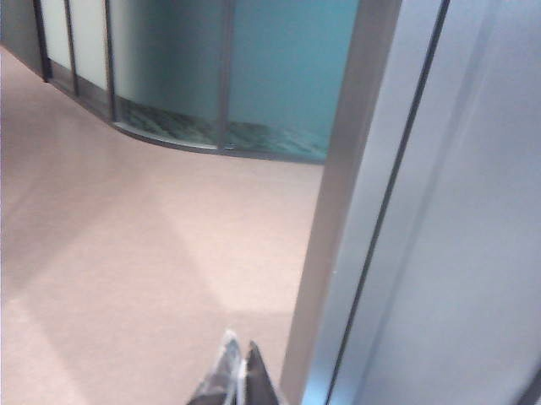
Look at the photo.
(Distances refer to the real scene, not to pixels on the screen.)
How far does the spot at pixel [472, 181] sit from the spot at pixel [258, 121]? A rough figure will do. 6 ft
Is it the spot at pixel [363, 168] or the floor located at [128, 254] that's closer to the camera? The spot at pixel [363, 168]
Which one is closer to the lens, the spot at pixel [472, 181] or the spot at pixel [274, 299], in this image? The spot at pixel [472, 181]
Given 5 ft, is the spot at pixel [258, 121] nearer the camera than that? No
